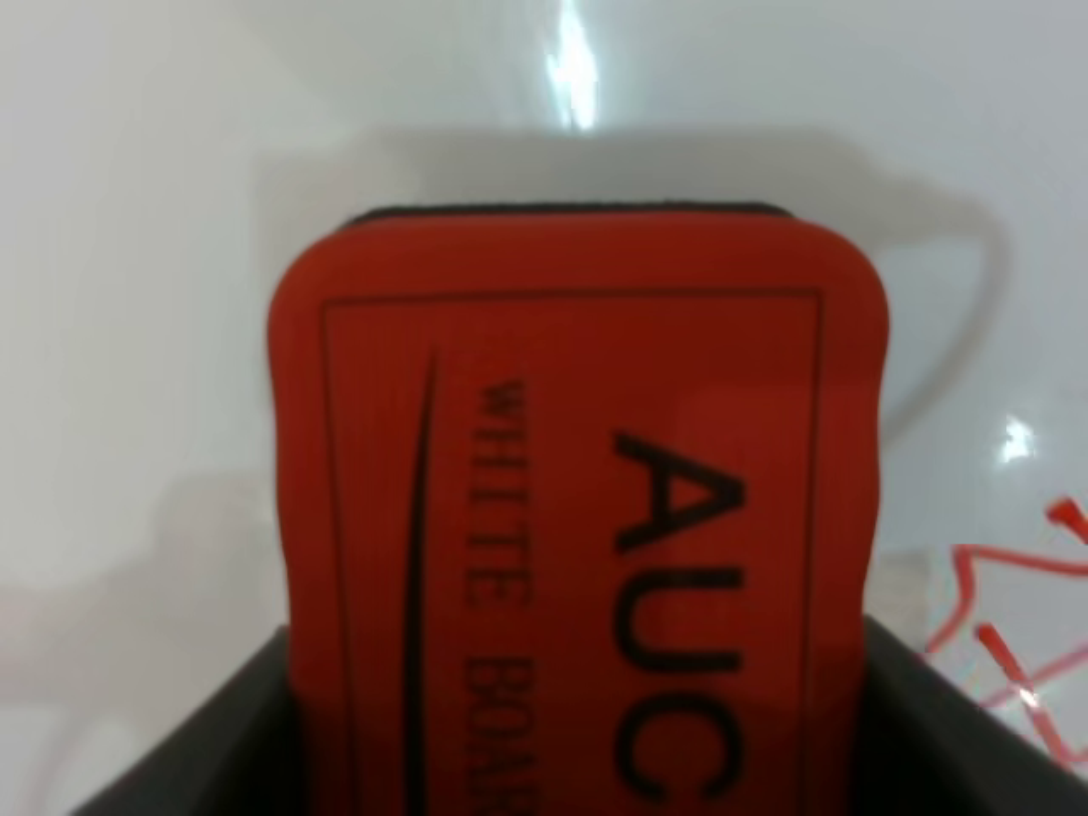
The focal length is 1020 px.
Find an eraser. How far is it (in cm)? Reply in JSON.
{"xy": [578, 512], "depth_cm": 9.1}
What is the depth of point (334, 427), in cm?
9.0
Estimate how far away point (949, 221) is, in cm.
18.2
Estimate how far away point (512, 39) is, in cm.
17.4
